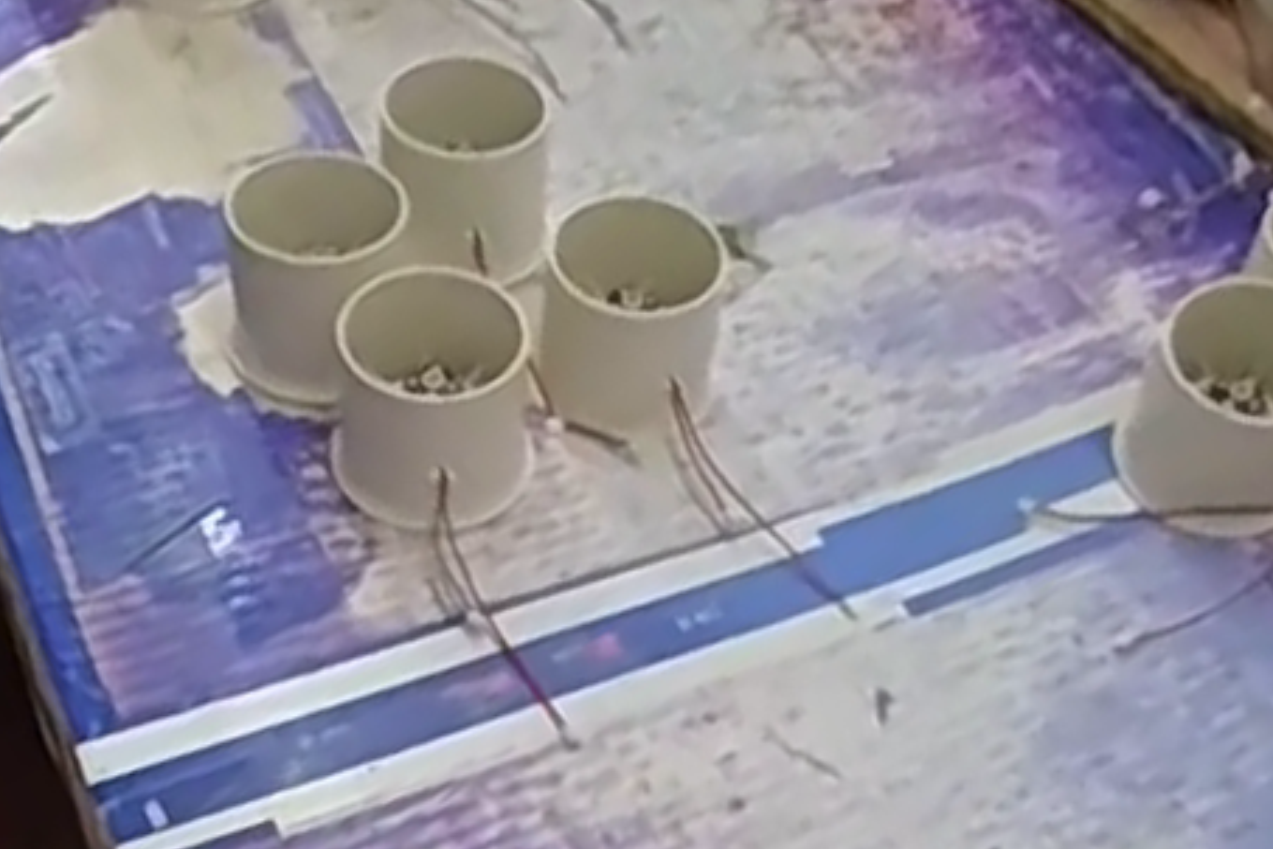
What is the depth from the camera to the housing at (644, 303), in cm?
52.1
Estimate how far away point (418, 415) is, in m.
0.470
